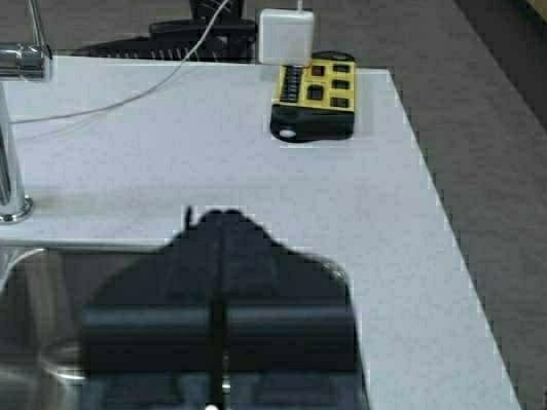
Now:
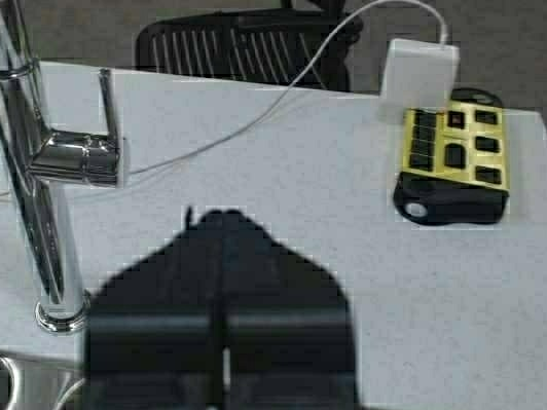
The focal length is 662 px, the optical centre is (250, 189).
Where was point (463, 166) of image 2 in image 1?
[321, 99]
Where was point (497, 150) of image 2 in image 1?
[348, 88]
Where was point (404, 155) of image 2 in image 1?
[276, 95]
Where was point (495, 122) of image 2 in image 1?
[347, 71]
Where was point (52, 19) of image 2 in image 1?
out of view
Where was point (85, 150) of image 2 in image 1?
[19, 53]
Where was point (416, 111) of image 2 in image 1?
[287, 67]
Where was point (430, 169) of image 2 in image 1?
[296, 101]
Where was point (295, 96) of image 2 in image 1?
[194, 67]
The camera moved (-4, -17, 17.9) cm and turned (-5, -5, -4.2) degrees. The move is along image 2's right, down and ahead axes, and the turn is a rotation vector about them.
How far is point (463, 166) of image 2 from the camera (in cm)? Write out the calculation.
Match in image 1: (321, 99)
Lens distortion: small
Corrected for the turn = (321, 99) rotated by (5, 5, 4.2) degrees = (391, 45)
Disparity in y = 45 - 166 = -121 px
Pixels from centre = 45 - 189 = -144 px
Depth = (focal length * move down - pixels from centre * move ahead) / disparity = (662 * (-17) - (-144) * 17.9) / (-121) = (-11254 - (-2577.6)) / (-121) = -8676.4 / (-121) = 71.7 cm
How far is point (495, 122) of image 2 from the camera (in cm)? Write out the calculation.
Match in image 1: (347, 71)
Lens distortion: small
Corrected for the turn = (347, 71) rotated by (5, 5, 4.2) degrees = (420, 18)
Disparity in y = 18 - 122 = -104 px
Pixels from centre = 18 - 189 = -171 px
Depth = (focal length * move down - pixels from centre * move ahead) / disparity = (662 * (-17) - (-171) * 17.9) / (-104) = (-11254 - (-3060.9)) / (-104) = -8193.1 / (-104) = 78.8 cm
